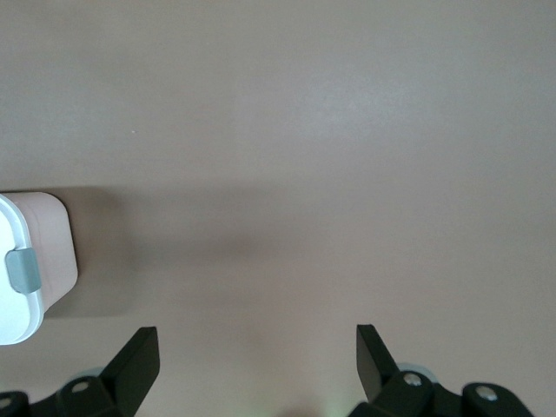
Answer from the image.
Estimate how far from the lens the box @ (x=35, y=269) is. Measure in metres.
0.490 m
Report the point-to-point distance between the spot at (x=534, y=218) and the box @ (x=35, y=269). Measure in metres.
0.809 m
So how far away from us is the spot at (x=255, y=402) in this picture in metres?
0.680 m
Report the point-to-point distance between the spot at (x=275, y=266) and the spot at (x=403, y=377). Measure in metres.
0.517 m
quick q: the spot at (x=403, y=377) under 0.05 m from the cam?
no
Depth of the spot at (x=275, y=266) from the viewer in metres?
0.616 m
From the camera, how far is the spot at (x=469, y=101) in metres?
0.543 m
